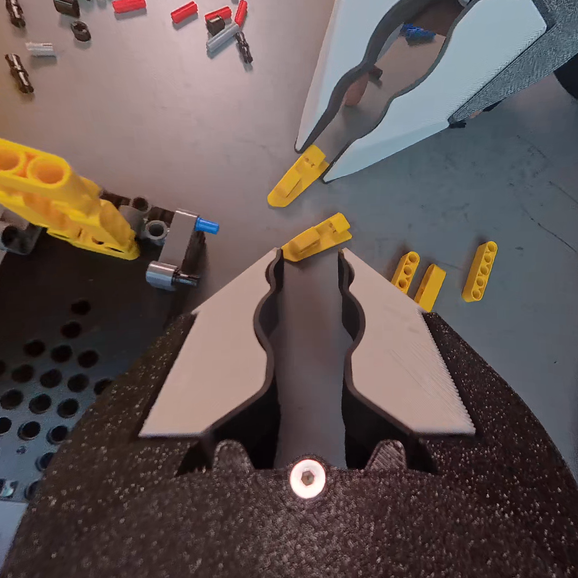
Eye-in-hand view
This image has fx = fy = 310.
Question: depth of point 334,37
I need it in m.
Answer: Approx. 0.127 m.

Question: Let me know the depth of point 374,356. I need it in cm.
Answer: Approx. 8.0 cm.

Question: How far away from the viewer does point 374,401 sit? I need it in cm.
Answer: Approx. 6.8 cm.

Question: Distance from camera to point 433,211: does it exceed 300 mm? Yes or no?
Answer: No.

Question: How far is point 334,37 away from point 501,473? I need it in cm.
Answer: Approx. 16.0 cm.

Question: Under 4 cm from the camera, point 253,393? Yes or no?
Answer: No.

